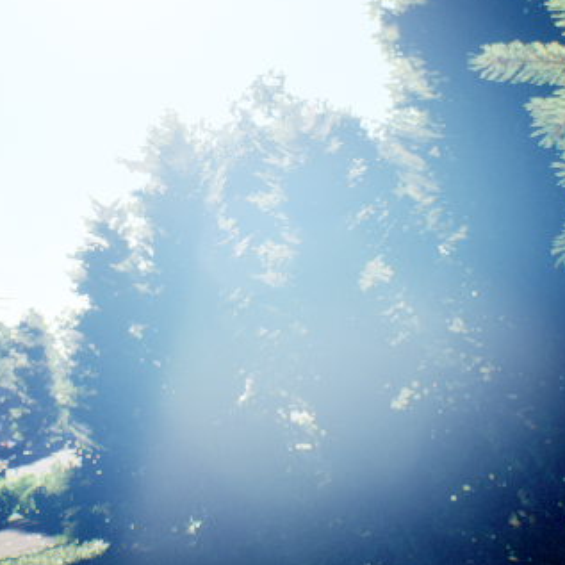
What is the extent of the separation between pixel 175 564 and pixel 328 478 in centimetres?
656

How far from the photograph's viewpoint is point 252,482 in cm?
1682

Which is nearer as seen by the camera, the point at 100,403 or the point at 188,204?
the point at 188,204

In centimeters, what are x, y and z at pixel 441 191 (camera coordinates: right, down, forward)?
(349, -213, 1307)

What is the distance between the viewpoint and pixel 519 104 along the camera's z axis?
1269 cm

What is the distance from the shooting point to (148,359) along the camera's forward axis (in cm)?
1760

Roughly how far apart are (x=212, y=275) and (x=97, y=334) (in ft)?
18.5

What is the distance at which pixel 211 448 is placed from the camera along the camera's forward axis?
18.4 metres

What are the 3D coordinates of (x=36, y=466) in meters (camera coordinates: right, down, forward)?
(-22.14, 15.85, 52.63)

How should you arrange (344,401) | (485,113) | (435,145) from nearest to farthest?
1. (485,113)
2. (435,145)
3. (344,401)

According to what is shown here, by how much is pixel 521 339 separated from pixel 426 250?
3080cm

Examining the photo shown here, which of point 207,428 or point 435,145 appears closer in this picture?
point 435,145

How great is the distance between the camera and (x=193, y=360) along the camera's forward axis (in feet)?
58.9

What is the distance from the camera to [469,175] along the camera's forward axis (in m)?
12.6

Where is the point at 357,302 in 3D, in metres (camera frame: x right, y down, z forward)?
(1.84, 0.35, 15.32)

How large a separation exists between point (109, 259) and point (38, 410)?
55.5m

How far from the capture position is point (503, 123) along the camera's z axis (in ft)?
43.1

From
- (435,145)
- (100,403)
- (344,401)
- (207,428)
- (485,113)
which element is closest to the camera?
(485,113)

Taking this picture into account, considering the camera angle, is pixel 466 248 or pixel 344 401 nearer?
pixel 466 248

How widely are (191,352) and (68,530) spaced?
25.8ft

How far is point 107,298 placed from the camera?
2005cm

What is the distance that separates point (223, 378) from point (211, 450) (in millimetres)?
2277

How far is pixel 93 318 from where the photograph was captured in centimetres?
2011
